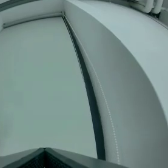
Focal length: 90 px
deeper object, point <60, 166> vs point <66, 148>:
Point <66, 148>.
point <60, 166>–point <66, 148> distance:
0.219 metres.
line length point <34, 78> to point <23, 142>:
0.282 metres.
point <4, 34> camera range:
0.673 metres.
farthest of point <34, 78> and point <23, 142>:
Point <34, 78>.
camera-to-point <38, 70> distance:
0.415 metres.
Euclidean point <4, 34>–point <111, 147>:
1.209 metres.
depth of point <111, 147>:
0.253 metres.
